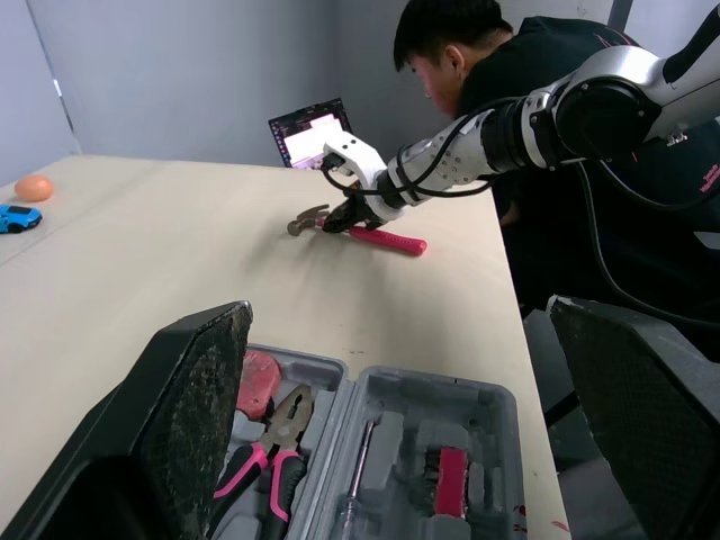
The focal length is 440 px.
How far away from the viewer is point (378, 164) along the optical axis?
484mm

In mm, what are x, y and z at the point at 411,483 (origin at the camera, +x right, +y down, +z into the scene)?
(30, 133, 276)

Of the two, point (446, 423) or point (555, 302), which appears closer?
point (555, 302)

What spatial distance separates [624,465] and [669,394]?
0.019 m

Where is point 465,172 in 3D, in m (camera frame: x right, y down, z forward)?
(0.093, -0.092, 0.405)

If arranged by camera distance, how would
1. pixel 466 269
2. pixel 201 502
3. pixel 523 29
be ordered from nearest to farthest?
pixel 201 502 → pixel 466 269 → pixel 523 29

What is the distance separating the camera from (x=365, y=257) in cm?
51.7

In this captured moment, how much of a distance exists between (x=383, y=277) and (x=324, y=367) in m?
0.162

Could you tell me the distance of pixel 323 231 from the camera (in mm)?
564

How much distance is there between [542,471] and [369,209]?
31.4cm

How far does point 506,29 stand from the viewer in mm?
852

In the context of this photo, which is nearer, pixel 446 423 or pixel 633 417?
pixel 633 417

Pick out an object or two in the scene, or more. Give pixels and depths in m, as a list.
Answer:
- laptop (306, 125): 1.038 m
- person (484, 46): 0.846 m

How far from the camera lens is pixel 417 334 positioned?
1.334 ft

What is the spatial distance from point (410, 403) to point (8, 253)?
1.701 ft

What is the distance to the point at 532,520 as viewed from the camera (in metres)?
0.266

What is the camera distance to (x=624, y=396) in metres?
0.075

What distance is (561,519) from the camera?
10.59 inches
